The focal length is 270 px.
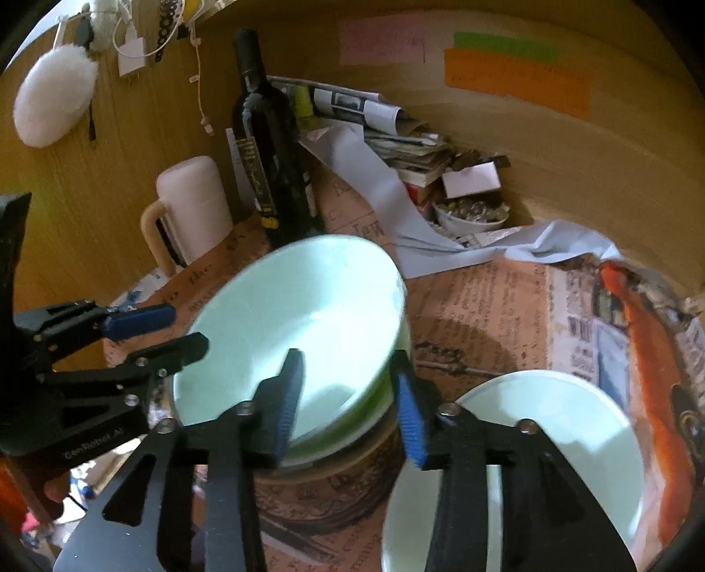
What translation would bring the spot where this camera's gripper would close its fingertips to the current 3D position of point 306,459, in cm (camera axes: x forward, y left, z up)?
(-3.3, 1.6, -3.4)

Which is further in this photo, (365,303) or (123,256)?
(123,256)

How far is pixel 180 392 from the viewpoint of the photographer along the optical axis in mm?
140

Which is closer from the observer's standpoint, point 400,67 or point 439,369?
point 439,369

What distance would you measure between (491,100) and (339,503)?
1.509 feet

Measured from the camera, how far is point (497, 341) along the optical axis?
0.698ft

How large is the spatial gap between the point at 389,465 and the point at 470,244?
259mm

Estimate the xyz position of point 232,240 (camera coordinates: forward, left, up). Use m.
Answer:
(0.338, 0.145, 0.067)

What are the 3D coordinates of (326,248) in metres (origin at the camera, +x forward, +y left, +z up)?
(0.185, 0.010, 0.029)

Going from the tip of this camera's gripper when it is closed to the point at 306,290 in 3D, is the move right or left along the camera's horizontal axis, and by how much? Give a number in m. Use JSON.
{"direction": "left", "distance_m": 0.027}

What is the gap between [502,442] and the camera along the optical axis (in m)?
0.061

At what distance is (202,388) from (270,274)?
95 mm

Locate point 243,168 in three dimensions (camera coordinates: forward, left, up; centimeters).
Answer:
(35.6, 14.5, 18.0)

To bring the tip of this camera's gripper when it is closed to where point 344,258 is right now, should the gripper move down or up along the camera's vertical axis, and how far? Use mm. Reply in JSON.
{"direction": "up", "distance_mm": 58}

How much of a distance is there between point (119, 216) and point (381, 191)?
337 millimetres

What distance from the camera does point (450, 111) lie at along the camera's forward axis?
0.308 meters

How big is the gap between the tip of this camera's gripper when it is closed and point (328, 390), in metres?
0.039

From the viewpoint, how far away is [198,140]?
29.7 centimetres

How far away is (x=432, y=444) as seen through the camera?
0.212 feet

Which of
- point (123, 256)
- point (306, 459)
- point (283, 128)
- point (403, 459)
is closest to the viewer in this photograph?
point (306, 459)

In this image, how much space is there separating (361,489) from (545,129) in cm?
43.8

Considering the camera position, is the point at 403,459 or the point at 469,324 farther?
the point at 469,324

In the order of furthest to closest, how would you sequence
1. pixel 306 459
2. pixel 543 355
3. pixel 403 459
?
pixel 543 355 > pixel 403 459 > pixel 306 459

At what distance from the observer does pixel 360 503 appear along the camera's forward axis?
127 mm

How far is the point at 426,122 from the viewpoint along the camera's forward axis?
34.1 centimetres

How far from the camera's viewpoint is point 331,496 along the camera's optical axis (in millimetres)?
133

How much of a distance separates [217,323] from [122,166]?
0.258m
